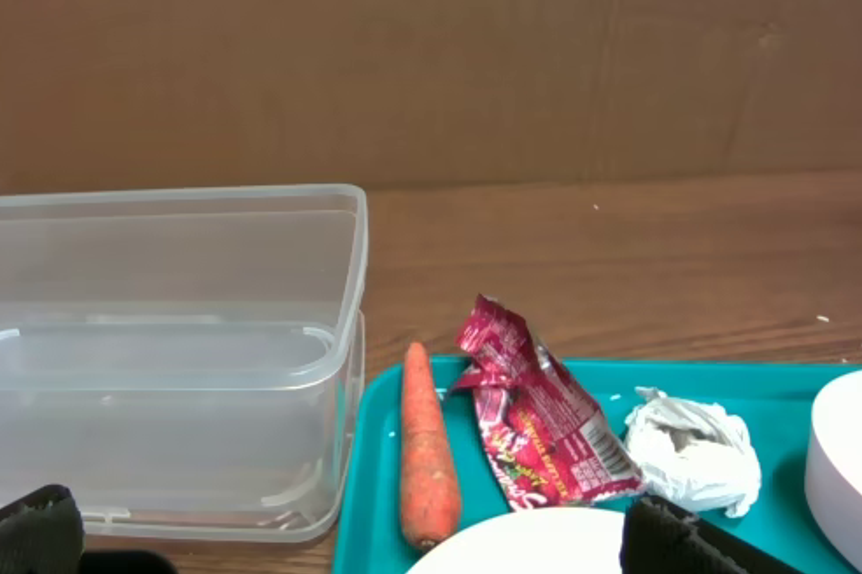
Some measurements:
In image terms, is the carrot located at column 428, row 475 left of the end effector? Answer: No.
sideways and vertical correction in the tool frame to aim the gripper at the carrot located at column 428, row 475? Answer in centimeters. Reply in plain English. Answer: Aligning the claw with the carrot located at column 428, row 475 in the gripper frame takes 3.5cm to the right and 10.8cm down.
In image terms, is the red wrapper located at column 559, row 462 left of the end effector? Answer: No.
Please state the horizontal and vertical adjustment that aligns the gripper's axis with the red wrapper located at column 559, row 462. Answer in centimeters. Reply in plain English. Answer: In the gripper's own frame, pointing the fingers straight at the red wrapper located at column 559, row 462 calls for a shift of 10.1cm to the right and 11.4cm down.
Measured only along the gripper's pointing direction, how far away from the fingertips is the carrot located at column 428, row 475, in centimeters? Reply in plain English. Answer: The carrot located at column 428, row 475 lies ahead of the gripper tips, along the gripper axis, by 13.2cm.
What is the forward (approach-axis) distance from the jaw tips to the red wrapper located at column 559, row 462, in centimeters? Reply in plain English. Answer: To be level with the red wrapper located at column 559, row 462, the gripper must still advance 14.6cm.
